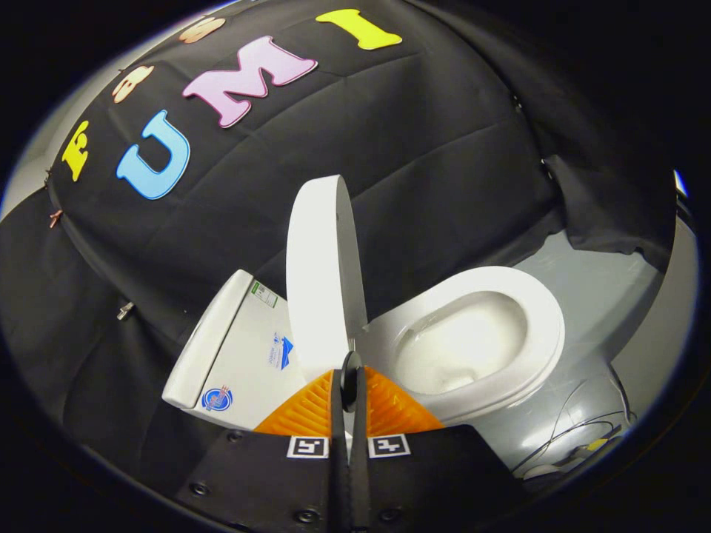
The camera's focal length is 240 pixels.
Which lies at a shorter distance from the camera: the point at (x=529, y=172) or the point at (x=227, y=155)?
A) the point at (x=227, y=155)
B) the point at (x=529, y=172)
=> A) the point at (x=227, y=155)
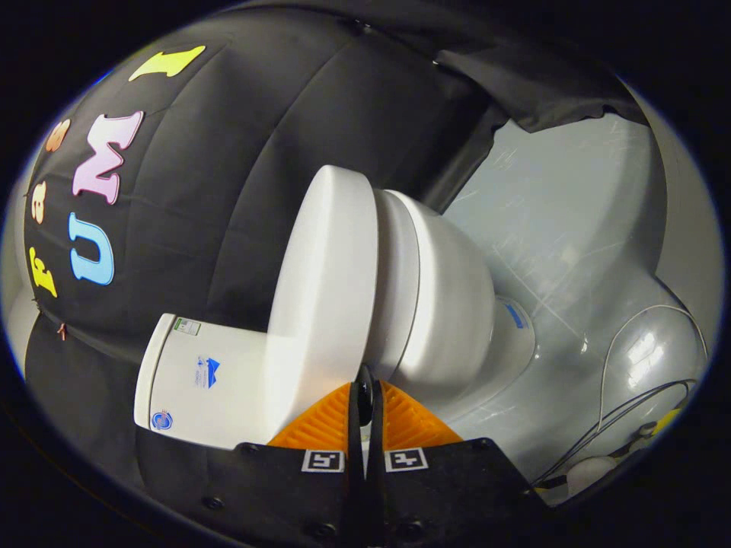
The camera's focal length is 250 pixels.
Which lies at a shorter distance from the camera: the point at (x=249, y=317) or the point at (x=369, y=167)?
A) the point at (x=249, y=317)
B) the point at (x=369, y=167)
=> B) the point at (x=369, y=167)
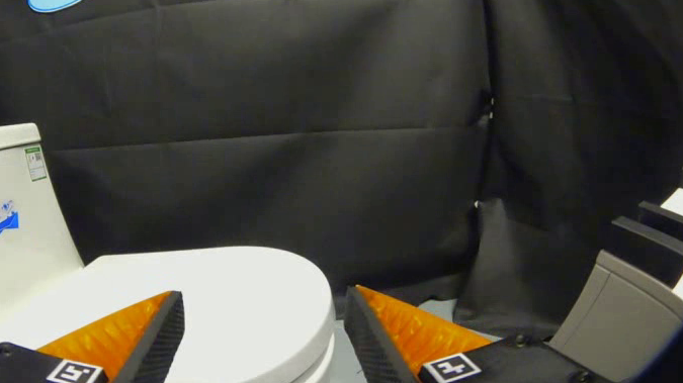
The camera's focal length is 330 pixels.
Which lies at a shorter distance from the camera: the point at (x=457, y=119) or the point at (x=182, y=98)?
A) the point at (x=182, y=98)
B) the point at (x=457, y=119)
=> A) the point at (x=182, y=98)
